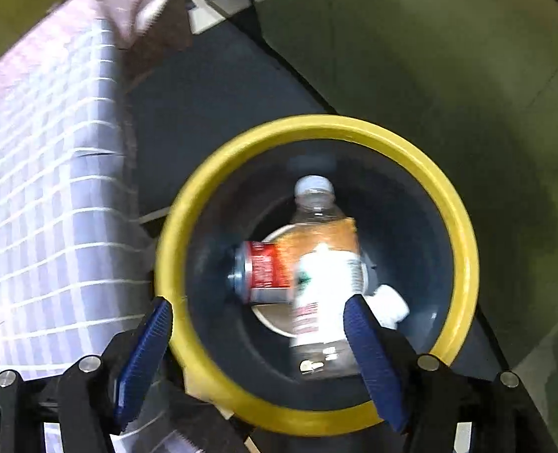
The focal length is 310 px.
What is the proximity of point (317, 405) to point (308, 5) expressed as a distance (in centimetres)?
71.4

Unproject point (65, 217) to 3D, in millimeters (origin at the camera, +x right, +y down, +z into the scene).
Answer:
(-156, -7, 186)

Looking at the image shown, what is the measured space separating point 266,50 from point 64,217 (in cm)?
111.8

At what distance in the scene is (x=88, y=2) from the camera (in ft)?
0.798

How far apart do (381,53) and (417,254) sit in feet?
1.357

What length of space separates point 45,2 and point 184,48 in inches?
50.85

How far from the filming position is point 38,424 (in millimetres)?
50

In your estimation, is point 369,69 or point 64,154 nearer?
point 64,154

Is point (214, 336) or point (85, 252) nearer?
point (85, 252)

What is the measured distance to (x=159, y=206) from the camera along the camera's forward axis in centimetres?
96.5

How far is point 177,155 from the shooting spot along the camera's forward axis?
100.4 centimetres

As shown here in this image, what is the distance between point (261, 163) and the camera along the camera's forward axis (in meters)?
0.245

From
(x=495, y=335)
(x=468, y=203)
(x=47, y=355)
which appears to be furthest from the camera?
(x=495, y=335)

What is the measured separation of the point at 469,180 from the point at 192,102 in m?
0.962

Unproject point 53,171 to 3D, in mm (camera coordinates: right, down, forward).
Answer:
(-185, -46, 200)

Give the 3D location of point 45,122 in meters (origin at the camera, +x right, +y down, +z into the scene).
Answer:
(-0.222, -0.102, 0.221)

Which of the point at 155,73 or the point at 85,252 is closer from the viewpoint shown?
the point at 85,252

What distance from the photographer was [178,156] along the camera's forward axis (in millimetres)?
1003

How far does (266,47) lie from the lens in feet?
3.495

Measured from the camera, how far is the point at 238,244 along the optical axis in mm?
296

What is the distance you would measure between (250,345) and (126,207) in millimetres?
171

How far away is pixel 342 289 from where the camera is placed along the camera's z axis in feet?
0.700

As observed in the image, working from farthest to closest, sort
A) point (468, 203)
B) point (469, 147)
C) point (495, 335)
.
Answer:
point (495, 335) → point (468, 203) → point (469, 147)
